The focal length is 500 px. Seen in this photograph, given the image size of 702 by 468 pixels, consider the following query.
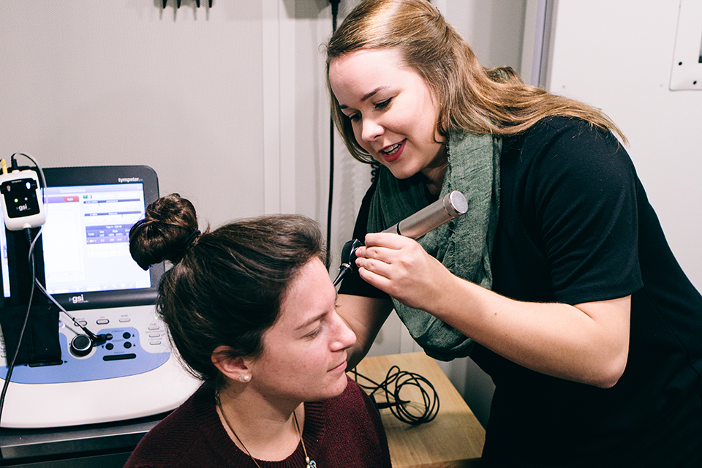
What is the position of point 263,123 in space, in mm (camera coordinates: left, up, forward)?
(268, 340, 1539)

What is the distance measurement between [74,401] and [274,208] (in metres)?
0.81

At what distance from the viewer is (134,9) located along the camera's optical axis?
4.59 feet

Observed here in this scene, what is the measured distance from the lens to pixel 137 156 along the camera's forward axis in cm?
149

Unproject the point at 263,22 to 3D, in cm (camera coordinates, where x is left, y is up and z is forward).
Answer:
(26, 62, 146)

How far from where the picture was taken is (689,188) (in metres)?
1.35

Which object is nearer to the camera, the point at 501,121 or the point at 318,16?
the point at 501,121

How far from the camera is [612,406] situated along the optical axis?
0.92m

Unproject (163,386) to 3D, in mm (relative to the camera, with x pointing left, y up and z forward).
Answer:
(393, -320, 1052)

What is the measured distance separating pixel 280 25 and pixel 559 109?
0.92m

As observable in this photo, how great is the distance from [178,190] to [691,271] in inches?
59.9

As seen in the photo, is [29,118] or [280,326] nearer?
[280,326]

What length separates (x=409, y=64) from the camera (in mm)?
875

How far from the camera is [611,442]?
36.6 inches

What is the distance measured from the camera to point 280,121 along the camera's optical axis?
1.55m

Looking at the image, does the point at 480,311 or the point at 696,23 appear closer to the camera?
the point at 480,311

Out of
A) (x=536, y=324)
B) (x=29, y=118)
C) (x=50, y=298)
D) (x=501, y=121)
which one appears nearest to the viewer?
(x=536, y=324)

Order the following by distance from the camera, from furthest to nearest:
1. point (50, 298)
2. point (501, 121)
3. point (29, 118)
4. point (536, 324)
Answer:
point (29, 118), point (50, 298), point (501, 121), point (536, 324)

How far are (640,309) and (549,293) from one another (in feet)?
0.52

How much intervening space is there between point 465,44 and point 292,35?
0.70 meters

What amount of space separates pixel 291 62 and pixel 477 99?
768mm

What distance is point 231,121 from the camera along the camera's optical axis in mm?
1523

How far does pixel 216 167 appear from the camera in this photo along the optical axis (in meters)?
1.55
